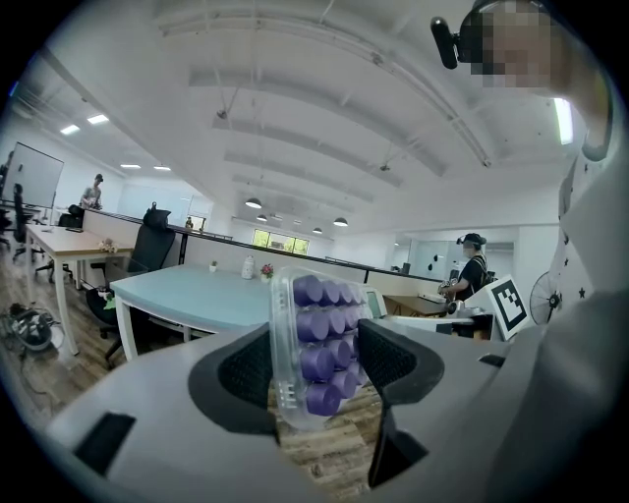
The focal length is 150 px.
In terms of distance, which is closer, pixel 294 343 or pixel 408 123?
pixel 294 343

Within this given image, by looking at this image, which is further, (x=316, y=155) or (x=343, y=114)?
(x=316, y=155)

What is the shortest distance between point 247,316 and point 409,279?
192.4 cm

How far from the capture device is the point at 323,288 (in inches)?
3.69

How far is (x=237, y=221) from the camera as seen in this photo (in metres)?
6.016

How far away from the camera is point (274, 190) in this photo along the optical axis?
5332mm

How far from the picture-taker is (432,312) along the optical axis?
44.08 inches

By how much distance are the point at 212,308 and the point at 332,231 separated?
21.303 feet

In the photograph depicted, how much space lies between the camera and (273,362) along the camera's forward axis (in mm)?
71

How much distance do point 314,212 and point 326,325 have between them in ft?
22.283

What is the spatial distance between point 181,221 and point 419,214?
293.01 inches

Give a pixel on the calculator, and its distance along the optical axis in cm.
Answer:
[320, 344], 7.9 cm

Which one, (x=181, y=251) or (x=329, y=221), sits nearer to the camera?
(x=181, y=251)

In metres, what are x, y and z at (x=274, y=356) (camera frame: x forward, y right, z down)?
(0.072, -0.023, 0.060)

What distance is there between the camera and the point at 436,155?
2.370 metres

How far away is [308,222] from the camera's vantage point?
6.979 m

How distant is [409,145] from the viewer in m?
2.332

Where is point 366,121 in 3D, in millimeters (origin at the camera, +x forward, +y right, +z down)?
(2082, 909, -2294)
